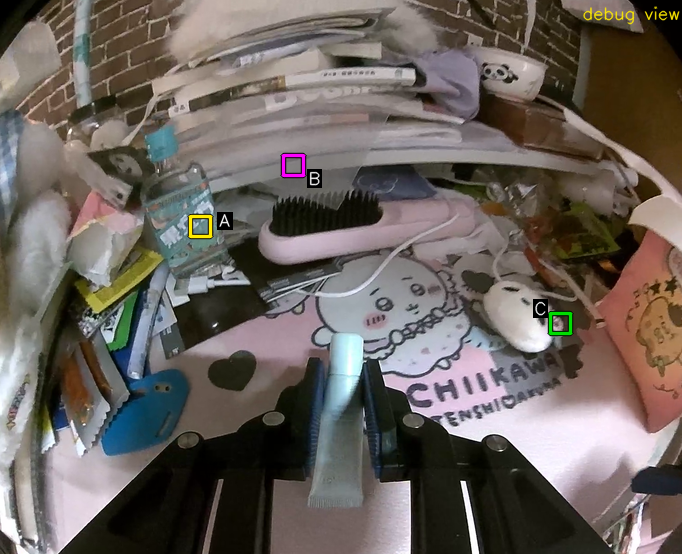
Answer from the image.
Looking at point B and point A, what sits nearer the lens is point A.
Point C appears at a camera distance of 14.6 centimetres.
